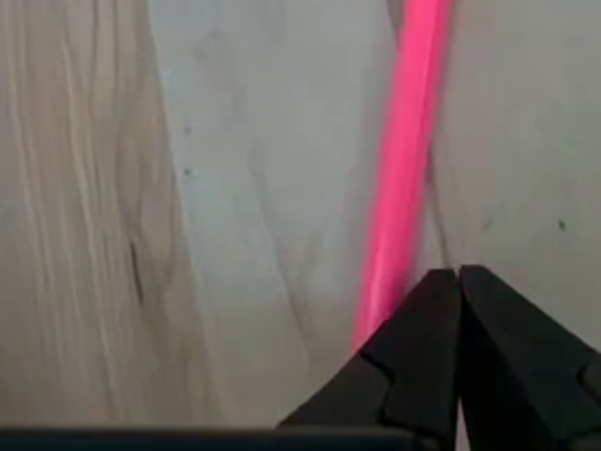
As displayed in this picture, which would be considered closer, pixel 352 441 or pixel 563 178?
pixel 352 441

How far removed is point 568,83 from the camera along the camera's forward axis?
0.108 metres

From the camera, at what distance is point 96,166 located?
130mm

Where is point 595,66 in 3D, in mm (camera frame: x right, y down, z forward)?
(49, -26, 107)

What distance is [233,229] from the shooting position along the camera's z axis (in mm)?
123

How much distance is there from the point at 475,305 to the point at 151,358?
0.206 ft

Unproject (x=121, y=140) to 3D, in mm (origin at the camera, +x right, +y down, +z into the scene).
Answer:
(-32, -15, 129)

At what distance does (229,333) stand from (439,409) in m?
0.064

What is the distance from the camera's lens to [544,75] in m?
0.110

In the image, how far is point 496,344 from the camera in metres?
0.076

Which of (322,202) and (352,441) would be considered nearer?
(352,441)

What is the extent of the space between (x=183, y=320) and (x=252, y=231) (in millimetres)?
20

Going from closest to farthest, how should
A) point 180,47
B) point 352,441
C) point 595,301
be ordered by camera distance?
point 352,441 < point 595,301 < point 180,47

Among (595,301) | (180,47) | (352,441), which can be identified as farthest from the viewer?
(180,47)

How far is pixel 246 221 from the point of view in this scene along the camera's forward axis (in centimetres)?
12.2

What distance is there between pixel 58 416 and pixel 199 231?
41 millimetres

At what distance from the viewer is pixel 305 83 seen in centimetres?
12.0

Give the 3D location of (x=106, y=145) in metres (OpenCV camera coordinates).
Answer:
(-0.034, -0.015, 0.130)

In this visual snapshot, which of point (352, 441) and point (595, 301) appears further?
point (595, 301)

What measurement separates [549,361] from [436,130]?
5.3cm

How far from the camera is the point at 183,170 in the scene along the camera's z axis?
12.6 centimetres

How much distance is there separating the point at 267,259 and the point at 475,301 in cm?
4.3

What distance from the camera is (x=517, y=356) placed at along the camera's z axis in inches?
2.85
